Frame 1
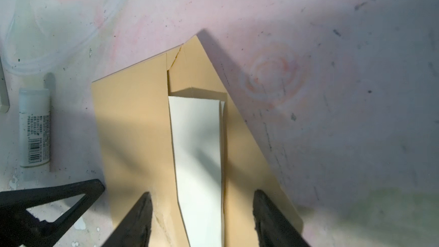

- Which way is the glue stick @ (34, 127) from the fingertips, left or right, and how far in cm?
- left 18.2 centimetres
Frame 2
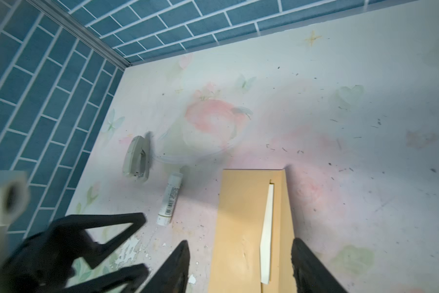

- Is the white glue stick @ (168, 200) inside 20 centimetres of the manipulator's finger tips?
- no
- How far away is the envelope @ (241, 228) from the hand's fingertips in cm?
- about 18.7 centimetres
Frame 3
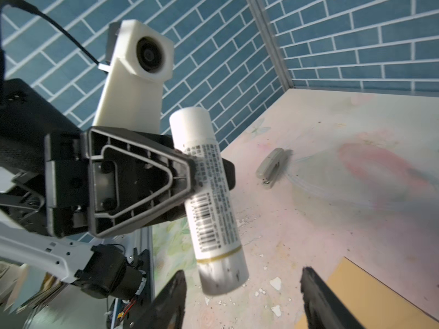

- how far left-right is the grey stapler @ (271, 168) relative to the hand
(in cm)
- right 7.8 centimetres
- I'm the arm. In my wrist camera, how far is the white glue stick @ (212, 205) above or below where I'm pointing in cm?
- up 3.2 centimetres
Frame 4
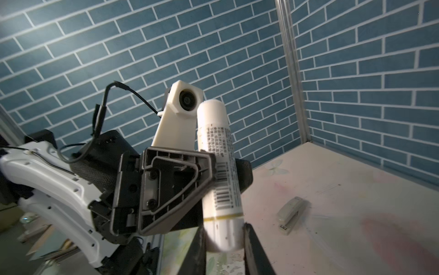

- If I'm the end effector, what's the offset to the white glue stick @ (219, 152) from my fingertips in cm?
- left 0.1 centimetres / up 3.8 centimetres / forward 2.6 centimetres
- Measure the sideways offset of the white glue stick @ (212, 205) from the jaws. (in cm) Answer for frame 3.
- left 1.3 centimetres
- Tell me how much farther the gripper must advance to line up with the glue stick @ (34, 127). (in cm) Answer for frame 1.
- about 9.7 centimetres
